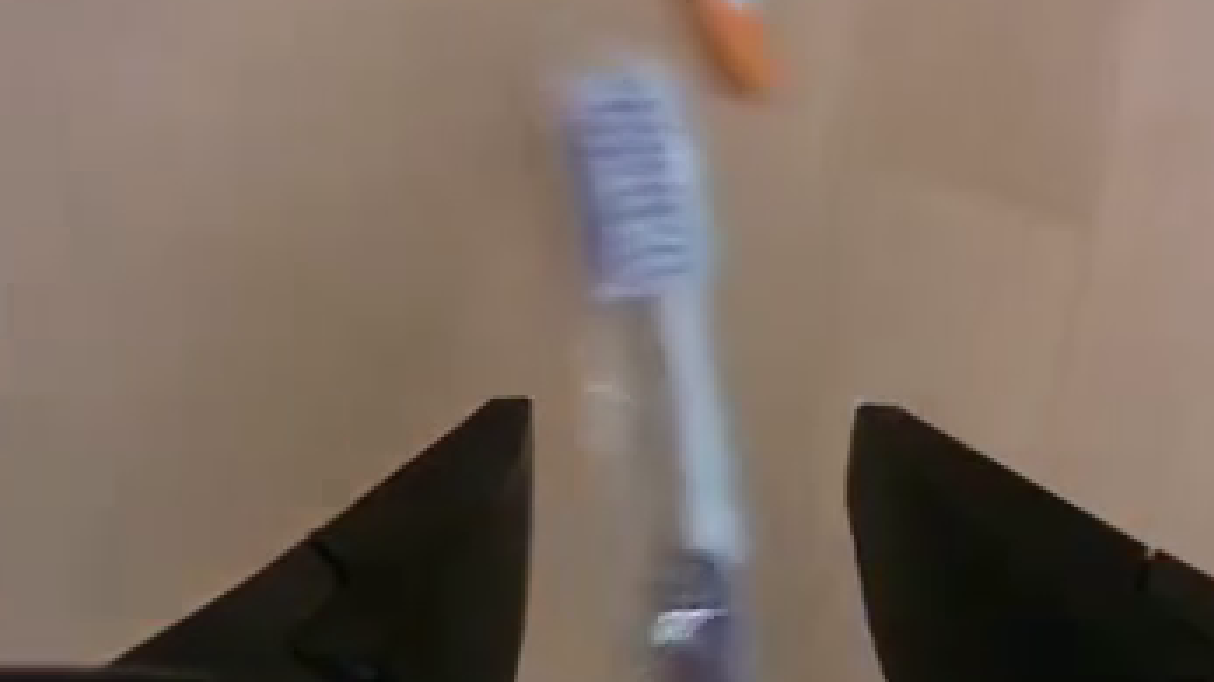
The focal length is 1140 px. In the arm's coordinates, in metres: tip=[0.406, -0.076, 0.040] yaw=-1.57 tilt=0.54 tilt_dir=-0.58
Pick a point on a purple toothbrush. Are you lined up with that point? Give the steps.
Purple toothbrush: pixel (645, 201)
Going straight down, the gripper lands at: (557, 426)
Offset right in the picture ≈ 0.012 m
Offset up in the picture ≈ 0.031 m
Picture right, in the arm's axes = (cos(yaw), sin(yaw)) = (cos(-1.57), sin(-1.57)) = (0.001, -1.000)
Picture up, in the arm's axes = (-sin(yaw), cos(yaw)) = (1.000, 0.001)
Move = offset right × picture right + offset up × picture up = 0.012 × (0.001, -1.000) + 0.031 × (1.000, 0.001) = (0.031, -0.012) m
Target = tip + move = (0.406, -0.076) + (0.031, -0.012) = (0.437, -0.088) m
Length of the move = √(0.031² + (-0.012)²) = 0.033 m
Lined up (within 0.02 m)? 0.033 ≥ 0.02, so no
